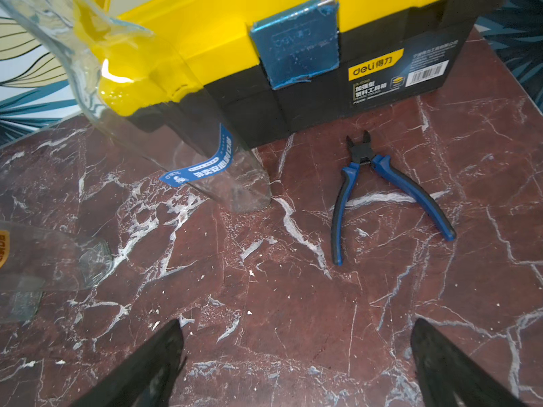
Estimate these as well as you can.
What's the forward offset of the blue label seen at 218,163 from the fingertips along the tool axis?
Estimated 116 mm.
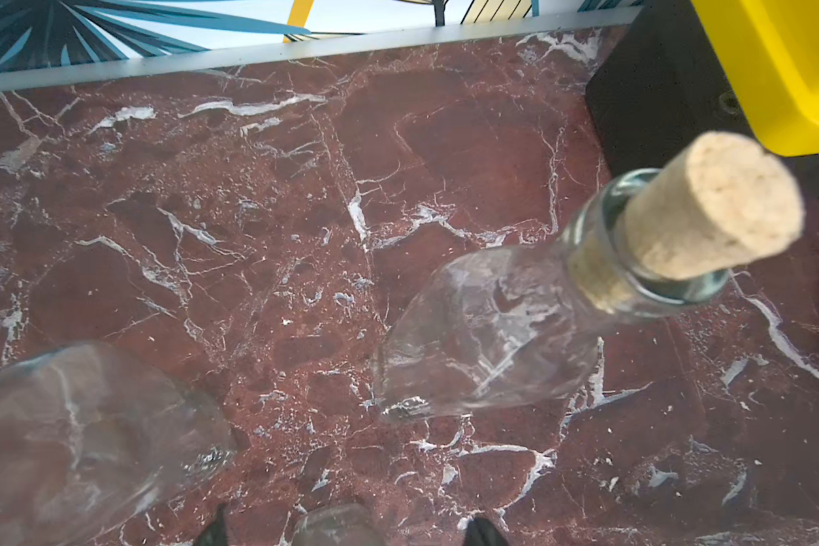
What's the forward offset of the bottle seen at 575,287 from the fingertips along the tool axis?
Estimated 33 mm.
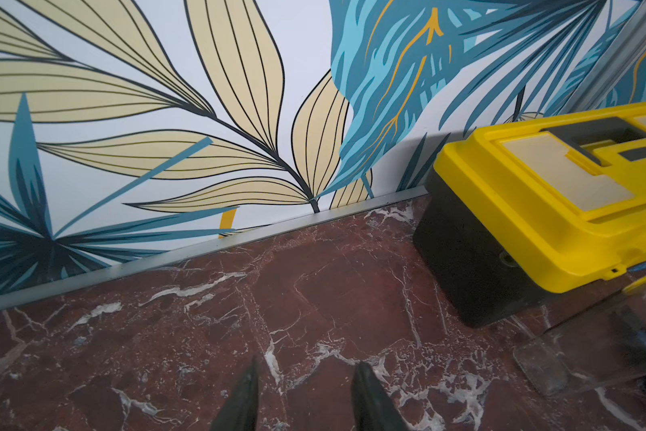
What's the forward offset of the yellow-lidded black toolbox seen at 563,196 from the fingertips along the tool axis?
Estimated 155 mm.
